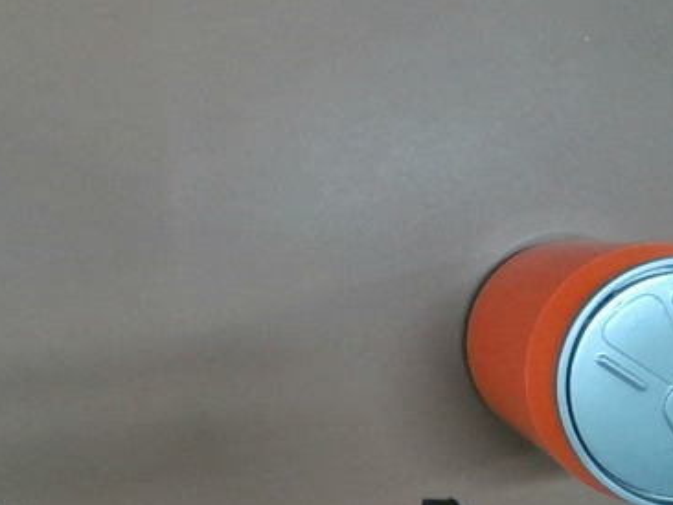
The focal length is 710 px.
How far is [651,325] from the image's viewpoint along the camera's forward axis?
47.2 centimetres

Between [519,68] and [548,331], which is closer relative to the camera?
[548,331]

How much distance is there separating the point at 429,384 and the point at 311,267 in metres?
0.153

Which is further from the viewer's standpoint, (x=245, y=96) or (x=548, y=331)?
(x=245, y=96)

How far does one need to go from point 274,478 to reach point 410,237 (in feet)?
0.842

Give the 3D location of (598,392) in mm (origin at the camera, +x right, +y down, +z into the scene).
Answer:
(166, 89, 473)

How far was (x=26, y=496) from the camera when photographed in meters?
0.649

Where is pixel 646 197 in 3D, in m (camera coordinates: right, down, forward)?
(0.276, -0.050, 0.669)

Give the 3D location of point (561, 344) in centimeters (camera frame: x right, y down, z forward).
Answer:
(14.3, 5.9, 47.4)

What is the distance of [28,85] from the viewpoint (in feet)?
2.079

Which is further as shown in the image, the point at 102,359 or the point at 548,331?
the point at 102,359

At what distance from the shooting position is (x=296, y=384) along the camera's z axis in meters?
0.659

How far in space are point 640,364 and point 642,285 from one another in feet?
0.166

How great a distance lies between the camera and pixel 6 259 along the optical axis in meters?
0.639

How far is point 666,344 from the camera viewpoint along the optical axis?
47.3 centimetres

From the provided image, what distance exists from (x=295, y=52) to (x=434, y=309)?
267 mm

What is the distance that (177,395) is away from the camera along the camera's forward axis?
65.3 centimetres

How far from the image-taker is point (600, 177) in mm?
666

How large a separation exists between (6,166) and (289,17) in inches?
11.67

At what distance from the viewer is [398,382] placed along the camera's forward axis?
0.664 m

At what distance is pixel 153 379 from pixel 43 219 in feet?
0.597
